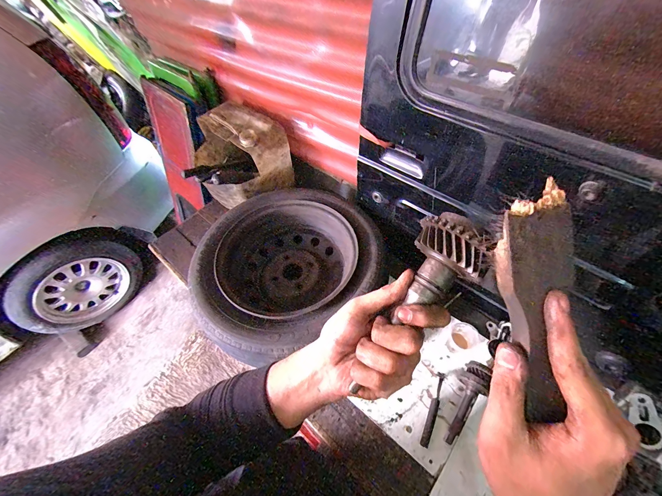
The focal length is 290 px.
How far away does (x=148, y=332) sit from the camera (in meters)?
1.62

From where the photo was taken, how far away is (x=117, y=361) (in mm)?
1520

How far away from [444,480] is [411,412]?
0.444 ft

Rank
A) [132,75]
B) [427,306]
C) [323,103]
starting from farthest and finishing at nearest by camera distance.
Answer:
1. [132,75]
2. [323,103]
3. [427,306]

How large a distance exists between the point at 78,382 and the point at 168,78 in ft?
5.06

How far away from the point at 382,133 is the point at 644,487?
74.9cm

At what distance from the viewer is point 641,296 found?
0.51 meters

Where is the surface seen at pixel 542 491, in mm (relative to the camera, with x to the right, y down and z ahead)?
(128, 148, 176)

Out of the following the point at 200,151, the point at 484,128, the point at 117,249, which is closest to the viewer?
the point at 484,128

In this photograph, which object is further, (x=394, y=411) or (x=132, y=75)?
(x=132, y=75)

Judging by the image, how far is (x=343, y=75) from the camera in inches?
29.75

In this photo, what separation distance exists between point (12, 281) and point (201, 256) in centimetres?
113.0

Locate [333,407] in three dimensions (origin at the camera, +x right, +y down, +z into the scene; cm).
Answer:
(0.7, 39.3, 71.1)

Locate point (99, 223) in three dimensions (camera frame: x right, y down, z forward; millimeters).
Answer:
(-1145, -121, 1436)

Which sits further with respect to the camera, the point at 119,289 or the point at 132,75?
the point at 132,75

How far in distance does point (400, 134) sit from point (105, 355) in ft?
6.07

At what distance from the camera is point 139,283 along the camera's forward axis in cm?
173.2

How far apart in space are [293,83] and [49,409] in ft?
6.16

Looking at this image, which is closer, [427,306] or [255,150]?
[427,306]

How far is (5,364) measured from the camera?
141.8cm

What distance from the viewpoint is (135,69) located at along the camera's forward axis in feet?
6.63

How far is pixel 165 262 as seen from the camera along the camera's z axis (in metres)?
1.02

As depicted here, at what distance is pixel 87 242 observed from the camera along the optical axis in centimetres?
138.6
